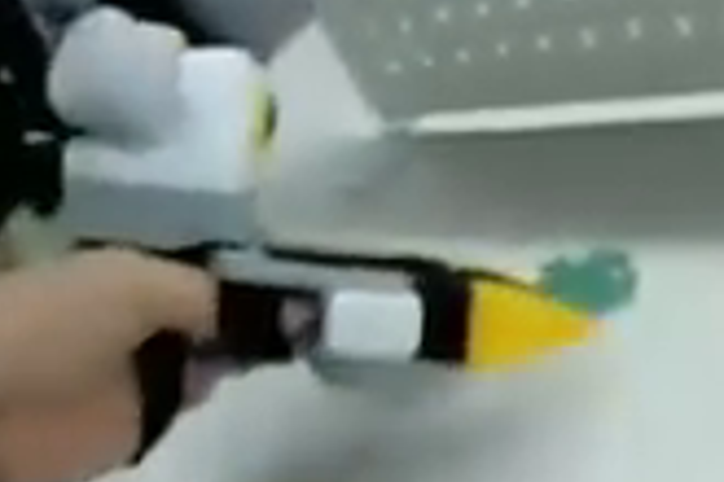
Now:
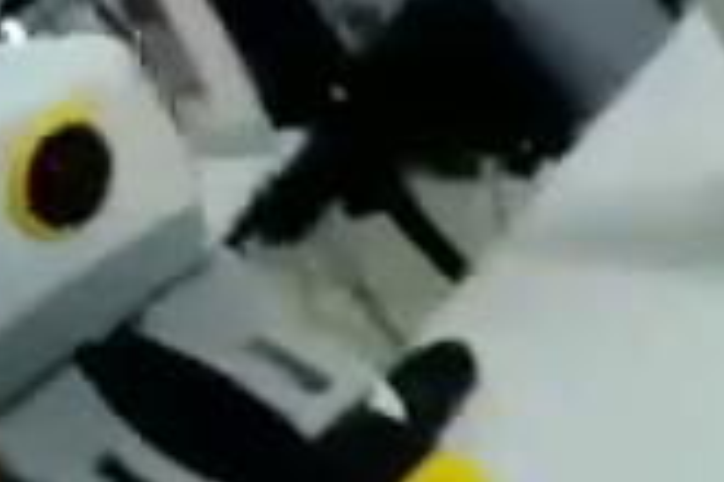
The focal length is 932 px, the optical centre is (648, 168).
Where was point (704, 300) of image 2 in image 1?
hidden
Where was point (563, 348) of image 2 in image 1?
hidden
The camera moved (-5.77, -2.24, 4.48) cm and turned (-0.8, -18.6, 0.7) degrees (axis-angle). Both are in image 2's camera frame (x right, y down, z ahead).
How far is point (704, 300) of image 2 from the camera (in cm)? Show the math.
In image 1: hidden, so can't triangulate
Estimated depth ≈ 47.8 cm
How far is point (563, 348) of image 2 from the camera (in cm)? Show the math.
In image 1: hidden, so can't triangulate
Estimated depth ≈ 51.4 cm
